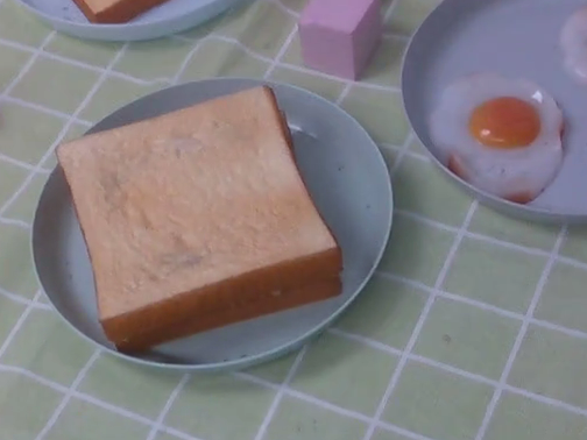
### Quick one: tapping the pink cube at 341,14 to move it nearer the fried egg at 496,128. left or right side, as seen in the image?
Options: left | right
left

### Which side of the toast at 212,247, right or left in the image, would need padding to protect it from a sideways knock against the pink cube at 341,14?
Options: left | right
right

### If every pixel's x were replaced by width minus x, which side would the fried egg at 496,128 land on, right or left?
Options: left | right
left

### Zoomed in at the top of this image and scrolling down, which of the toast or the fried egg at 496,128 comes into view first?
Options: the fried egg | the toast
the fried egg

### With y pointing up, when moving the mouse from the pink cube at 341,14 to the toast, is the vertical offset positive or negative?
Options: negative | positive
negative

